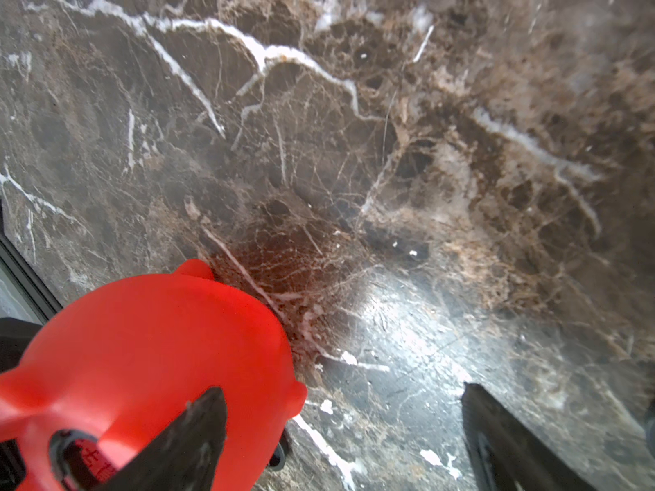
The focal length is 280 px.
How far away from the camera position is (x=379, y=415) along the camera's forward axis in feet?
0.51

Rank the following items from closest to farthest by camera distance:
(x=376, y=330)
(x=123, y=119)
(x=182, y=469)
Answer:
(x=182, y=469)
(x=376, y=330)
(x=123, y=119)

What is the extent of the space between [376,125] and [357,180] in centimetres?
2.4

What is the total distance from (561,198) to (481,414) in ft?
0.25

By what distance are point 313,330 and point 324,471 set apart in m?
0.10

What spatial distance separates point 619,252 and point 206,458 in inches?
5.95

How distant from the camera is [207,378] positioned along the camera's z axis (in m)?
0.11

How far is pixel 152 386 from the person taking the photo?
0.11 m

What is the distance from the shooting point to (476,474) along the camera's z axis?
84 millimetres

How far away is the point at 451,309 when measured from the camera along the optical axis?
0.12m

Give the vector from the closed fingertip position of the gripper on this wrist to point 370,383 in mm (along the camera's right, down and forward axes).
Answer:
(18, 22, 58)

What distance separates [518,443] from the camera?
65 mm

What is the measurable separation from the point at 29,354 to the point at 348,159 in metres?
0.15

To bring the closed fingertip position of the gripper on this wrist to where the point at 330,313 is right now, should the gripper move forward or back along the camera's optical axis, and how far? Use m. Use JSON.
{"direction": "forward", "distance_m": 0.061}

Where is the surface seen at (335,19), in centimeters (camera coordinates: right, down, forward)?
(0.4, -9.4, 12.1)

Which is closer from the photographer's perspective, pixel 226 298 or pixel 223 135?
pixel 226 298

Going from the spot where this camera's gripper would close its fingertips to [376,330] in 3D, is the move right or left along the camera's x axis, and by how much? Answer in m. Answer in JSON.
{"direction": "right", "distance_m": 0.020}

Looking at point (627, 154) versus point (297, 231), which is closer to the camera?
point (627, 154)

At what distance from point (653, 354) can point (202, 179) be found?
23.1 cm

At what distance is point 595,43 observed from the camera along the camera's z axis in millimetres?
83

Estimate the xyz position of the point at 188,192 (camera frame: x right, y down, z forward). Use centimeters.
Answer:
(-9.3, -3.3, 19.1)

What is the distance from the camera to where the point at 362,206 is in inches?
5.25

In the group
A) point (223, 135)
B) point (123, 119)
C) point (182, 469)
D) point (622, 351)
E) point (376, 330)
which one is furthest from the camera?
point (123, 119)

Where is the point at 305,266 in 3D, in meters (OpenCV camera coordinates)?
(-0.012, 0.011, 0.158)

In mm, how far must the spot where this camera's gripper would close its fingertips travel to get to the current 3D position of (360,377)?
65

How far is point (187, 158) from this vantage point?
0.18m

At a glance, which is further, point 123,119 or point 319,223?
point 123,119
